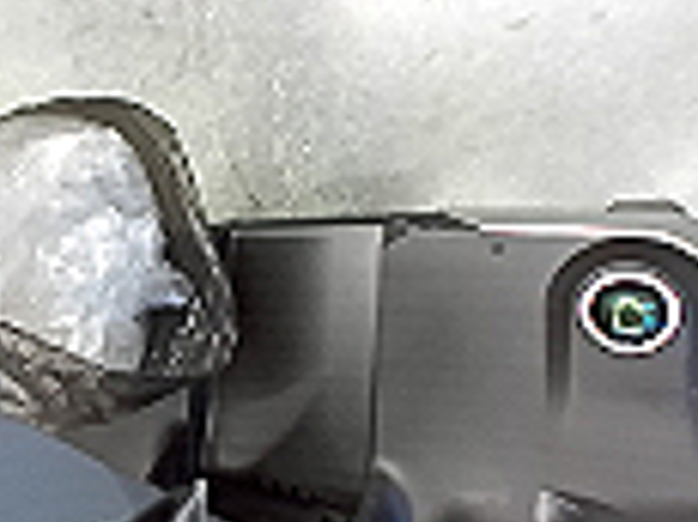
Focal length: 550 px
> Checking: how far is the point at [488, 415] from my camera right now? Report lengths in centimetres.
41.0 centimetres
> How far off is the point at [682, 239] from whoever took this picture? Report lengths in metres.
0.371 metres
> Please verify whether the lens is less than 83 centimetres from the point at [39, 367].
yep
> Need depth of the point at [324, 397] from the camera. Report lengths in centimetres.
50.0 centimetres
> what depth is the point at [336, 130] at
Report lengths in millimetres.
754 millimetres
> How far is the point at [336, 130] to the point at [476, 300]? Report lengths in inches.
16.2 inches
